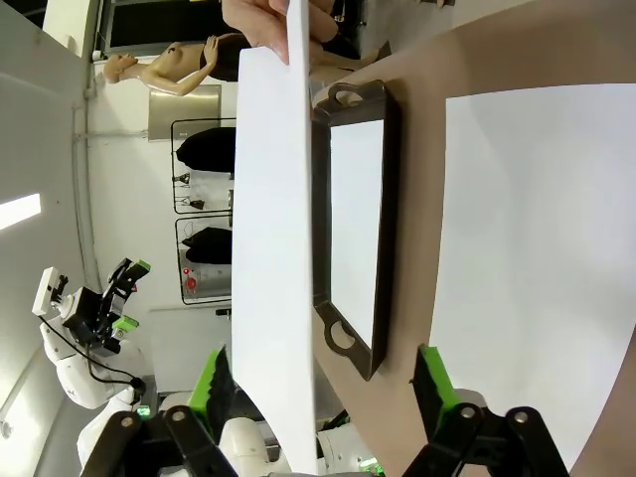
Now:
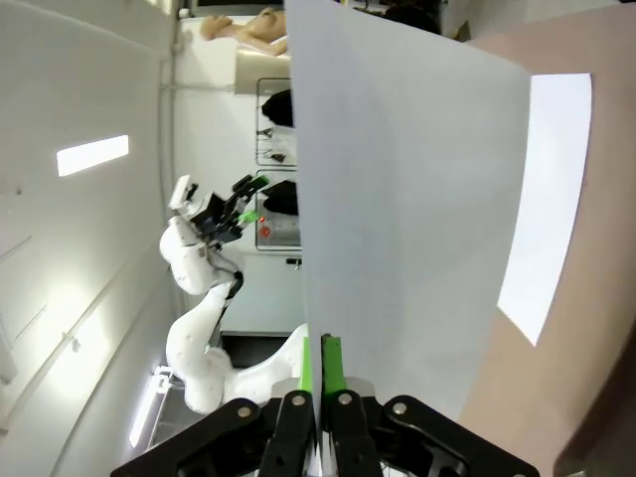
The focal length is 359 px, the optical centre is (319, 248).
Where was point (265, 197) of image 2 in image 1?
[187, 247]
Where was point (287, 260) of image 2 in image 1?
[217, 312]
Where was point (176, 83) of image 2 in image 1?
[89, 132]
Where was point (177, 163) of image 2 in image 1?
[94, 219]
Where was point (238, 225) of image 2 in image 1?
[113, 336]
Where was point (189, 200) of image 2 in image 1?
[55, 301]
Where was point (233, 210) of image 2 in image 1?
[108, 311]
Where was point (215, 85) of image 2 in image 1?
[129, 132]
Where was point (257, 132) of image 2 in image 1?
[174, 179]
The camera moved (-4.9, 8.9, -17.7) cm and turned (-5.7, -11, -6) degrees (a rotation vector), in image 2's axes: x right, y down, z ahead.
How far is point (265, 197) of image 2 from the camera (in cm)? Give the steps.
In image 1: (187, 247)
Lens distortion: small
Without the rotation = (187, 247) rotated by (5.7, 11, 6) degrees = (263, 202)
Shift in y = 202 - 197 = 5 px, too small to triangulate
Estimated depth ≈ 420.2 cm
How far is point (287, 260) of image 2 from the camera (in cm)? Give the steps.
In image 1: (217, 312)
Lens distortion: small
Without the rotation = (217, 312) rotated by (5.7, 11, 6) degrees = (285, 267)
Shift in y = 267 - 260 = 7 px, too small to triangulate
Estimated depth ≈ 459.5 cm
